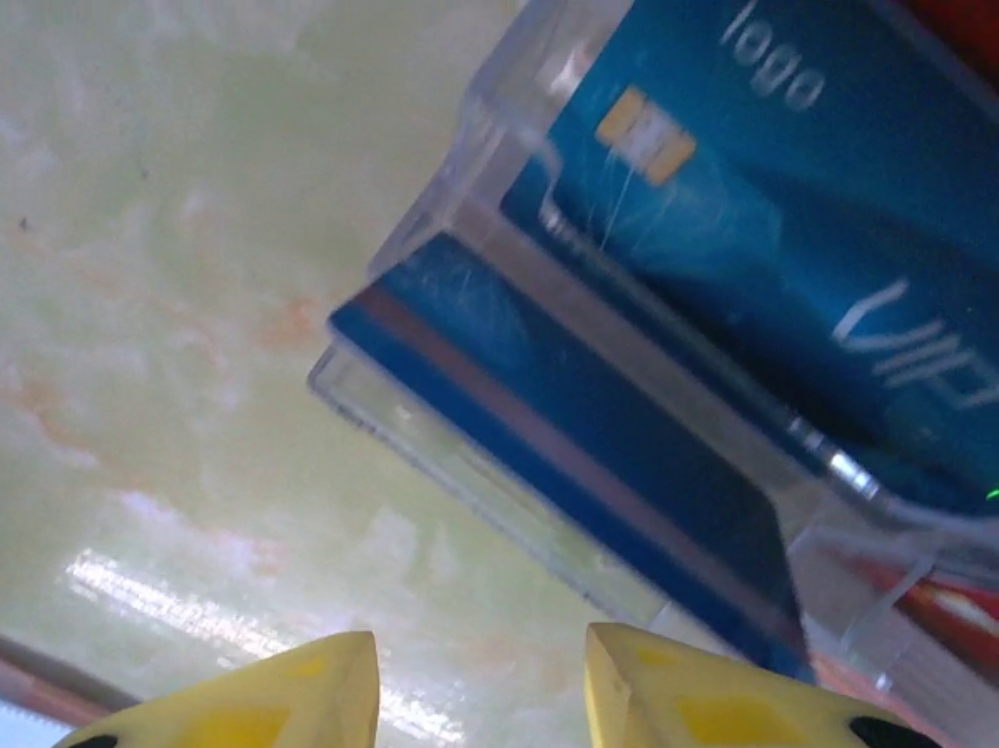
What is the blue VIP card at pixel [443, 324]'s position relative to the fingertips, in the tool frame (inches)? Format: JSON Count right and down and forward as positive. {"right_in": -0.2, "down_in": -1.7, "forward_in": 0.9}
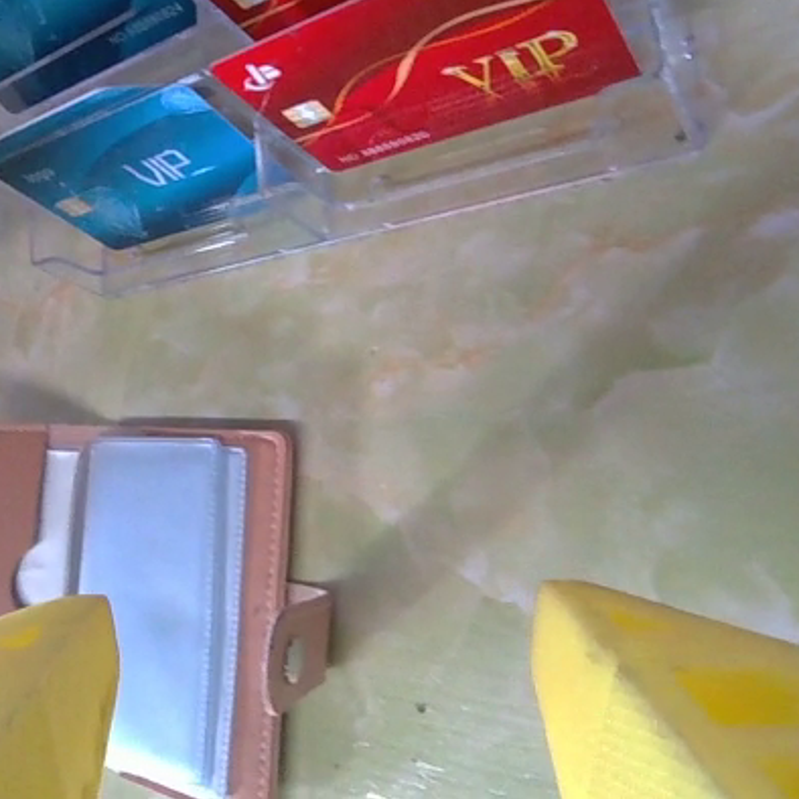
What is the red card at pixel [497, 35]'s position relative to the fingertips, in the tool frame (inches)? Format: JSON Count right and down and forward as positive. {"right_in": 1.5, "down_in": -2.2, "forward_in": 4.3}
